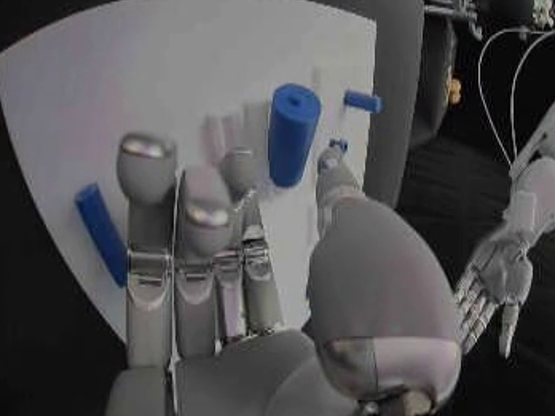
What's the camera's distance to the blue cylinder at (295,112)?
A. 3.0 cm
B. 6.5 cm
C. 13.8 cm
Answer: C
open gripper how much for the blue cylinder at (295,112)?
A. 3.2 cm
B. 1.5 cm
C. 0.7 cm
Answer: A
